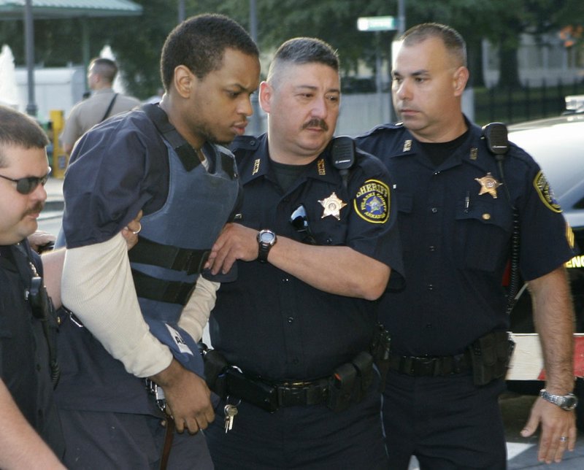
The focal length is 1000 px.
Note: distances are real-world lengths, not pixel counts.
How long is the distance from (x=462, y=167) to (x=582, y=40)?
104 feet

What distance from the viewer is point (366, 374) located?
10.4 feet

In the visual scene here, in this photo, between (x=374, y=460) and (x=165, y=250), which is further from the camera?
(x=374, y=460)

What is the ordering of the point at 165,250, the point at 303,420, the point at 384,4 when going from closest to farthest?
1. the point at 165,250
2. the point at 303,420
3. the point at 384,4

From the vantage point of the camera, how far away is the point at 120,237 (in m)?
2.43

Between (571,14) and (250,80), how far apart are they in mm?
32332

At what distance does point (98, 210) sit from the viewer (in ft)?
7.90

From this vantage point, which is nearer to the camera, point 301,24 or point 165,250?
point 165,250

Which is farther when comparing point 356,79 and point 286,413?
point 356,79

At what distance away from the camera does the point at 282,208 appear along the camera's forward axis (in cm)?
327

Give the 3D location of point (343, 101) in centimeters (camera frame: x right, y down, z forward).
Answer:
(141, -365, 2742)

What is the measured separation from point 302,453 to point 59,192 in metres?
15.2

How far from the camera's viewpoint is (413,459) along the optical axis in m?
5.14

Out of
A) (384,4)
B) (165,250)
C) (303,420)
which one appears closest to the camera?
(165,250)

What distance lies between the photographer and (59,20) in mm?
36094

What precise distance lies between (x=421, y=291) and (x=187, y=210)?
1229 millimetres

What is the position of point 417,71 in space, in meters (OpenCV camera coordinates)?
(0.45, -0.59, 3.60)

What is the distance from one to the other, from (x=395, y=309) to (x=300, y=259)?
0.65 metres

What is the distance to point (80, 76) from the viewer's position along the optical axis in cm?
2408

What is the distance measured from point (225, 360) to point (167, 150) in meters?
0.97

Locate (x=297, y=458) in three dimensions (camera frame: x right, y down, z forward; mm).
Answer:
(17, 712, 3180)

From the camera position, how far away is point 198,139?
106 inches

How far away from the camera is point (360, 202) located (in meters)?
3.13
